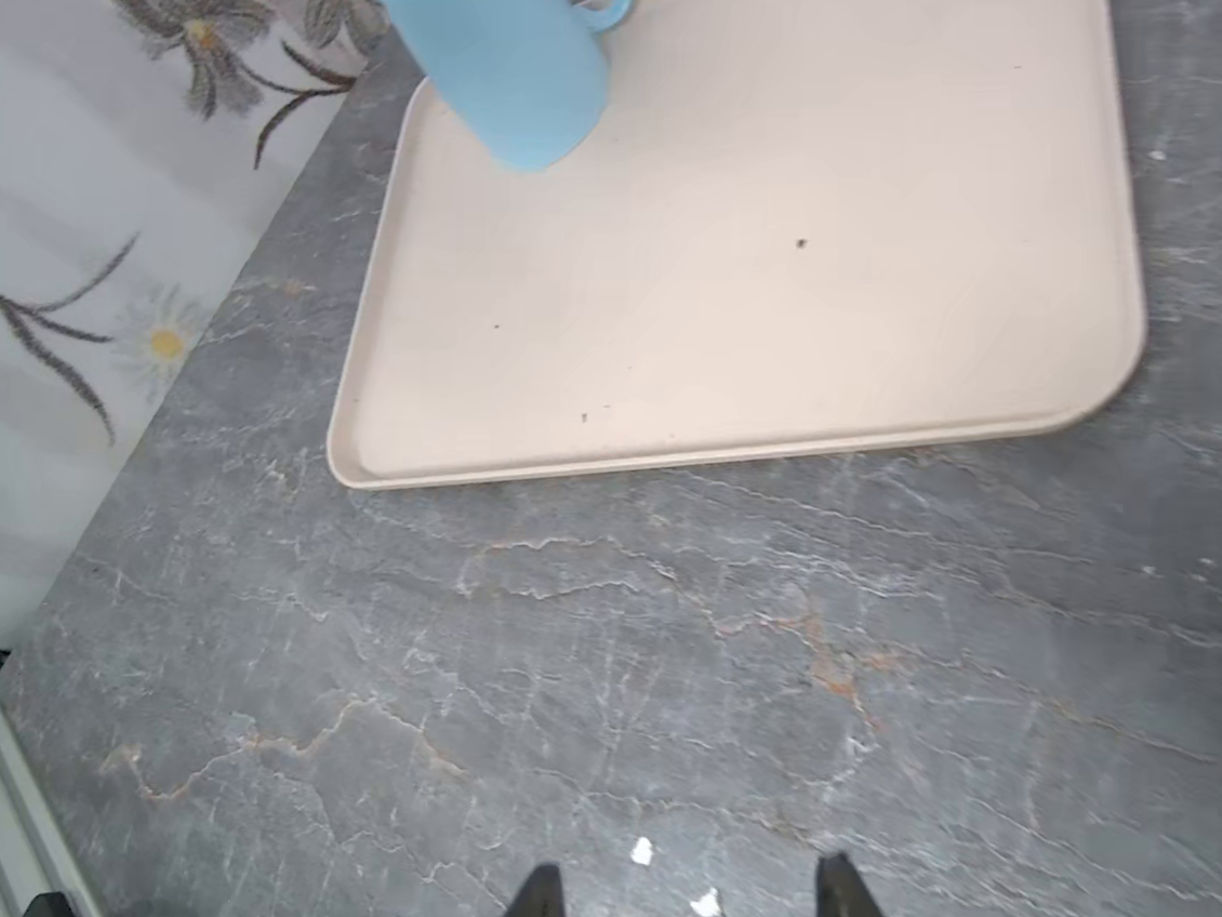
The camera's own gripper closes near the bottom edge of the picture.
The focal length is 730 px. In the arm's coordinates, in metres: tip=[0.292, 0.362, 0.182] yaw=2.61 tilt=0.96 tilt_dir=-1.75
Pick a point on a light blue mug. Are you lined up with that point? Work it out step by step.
Light blue mug: pixel (502, 43)
Spot straight below the gripper: (916, 856)
Gap right in the picture ~ -0.137 m
Gap up in the picture ~ 0.334 m
Picture right, in the arm's axes = (cos(yaw), sin(yaw)) = (cos(2.61), sin(2.61)) = (-0.862, 0.507)
Picture up, in the arm's axes = (-sin(yaw), cos(yaw)) = (-0.507, -0.862)
Move = gap right * picture right + gap up * picture up = -0.137 * (-0.862, 0.507) + 0.334 * (-0.507, -0.862) = (-0.051, -0.357) m
New position = tip + move = (0.292, 0.362) + (-0.051, -0.357) = (0.241, 0.005) m
Length of the move = sqrt((-0.051)**2 + (-0.357)**2) = 0.361 m
Lined up (within 0.02 m)? 0.361 >= 0.02, so no
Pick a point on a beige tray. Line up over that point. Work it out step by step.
Beige tray: pixel (819, 255)
Spot straight below the gripper: (916, 856)
Gap right in the picture ~ -0.011 m
Gap up in the picture ~ 0.218 m
Picture right, in the arm's axes = (cos(yaw), sin(yaw)) = (cos(2.61), sin(2.61)) = (-0.862, 0.507)
Picture up, in the arm's axes = (-sin(yaw), cos(yaw)) = (-0.507, -0.862)
Move = gap right * picture right + gap up * picture up = -0.011 * (-0.862, 0.507) + 0.218 * (-0.507, -0.862) = (-0.101, -0.193) m
New position = tip + move = (0.292, 0.362) + (-0.101, -0.193) = (0.191, 0.169) m
Length of the move = sqrt((-0.101)**2 + (-0.193)**2) = 0.218 m
Lined up to begin with (within 0.02 m)? 0.218 >= 0.02, so no
